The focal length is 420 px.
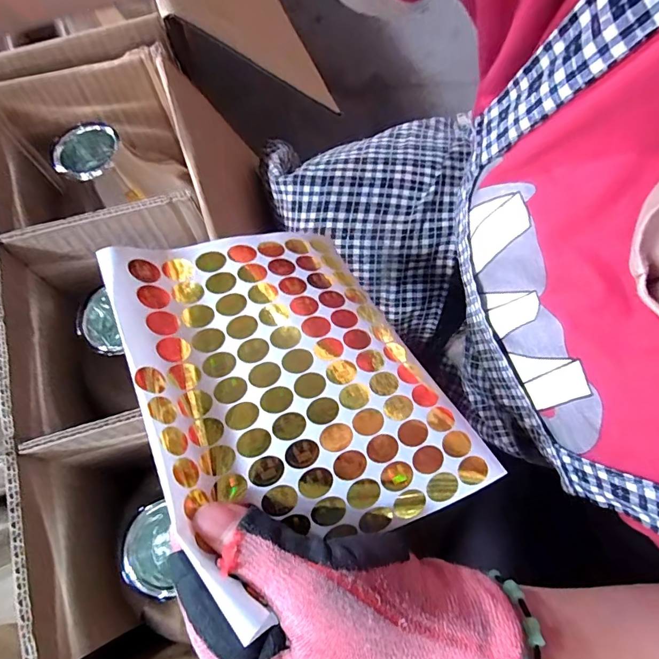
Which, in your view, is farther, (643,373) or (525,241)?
(525,241)

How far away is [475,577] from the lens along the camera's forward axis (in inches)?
7.02

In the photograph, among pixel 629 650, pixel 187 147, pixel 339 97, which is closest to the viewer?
pixel 629 650

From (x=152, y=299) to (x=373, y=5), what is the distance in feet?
0.724

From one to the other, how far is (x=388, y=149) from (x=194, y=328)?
0.226 meters

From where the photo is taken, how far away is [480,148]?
0.244 metres

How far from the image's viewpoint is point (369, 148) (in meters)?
0.339

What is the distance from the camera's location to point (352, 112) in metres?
0.863

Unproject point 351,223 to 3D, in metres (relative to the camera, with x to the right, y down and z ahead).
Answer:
(0.017, -0.078, 0.323)

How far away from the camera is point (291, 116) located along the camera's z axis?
846mm

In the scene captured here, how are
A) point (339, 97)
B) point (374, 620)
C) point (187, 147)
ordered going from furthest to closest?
point (339, 97)
point (187, 147)
point (374, 620)

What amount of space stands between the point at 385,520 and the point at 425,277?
213 millimetres

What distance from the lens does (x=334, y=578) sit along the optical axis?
0.441 ft

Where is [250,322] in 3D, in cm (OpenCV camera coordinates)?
(-3.7, -0.2, 20.0)

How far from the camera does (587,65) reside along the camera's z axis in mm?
177

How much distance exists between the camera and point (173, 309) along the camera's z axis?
195mm

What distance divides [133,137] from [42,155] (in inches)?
3.23

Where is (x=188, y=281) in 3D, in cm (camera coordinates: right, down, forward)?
(-6.7, -2.2, 20.4)

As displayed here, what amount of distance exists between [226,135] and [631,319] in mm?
370

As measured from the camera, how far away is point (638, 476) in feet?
0.599

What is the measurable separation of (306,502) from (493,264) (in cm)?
16.3

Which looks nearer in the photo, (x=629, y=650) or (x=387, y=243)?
(x=629, y=650)
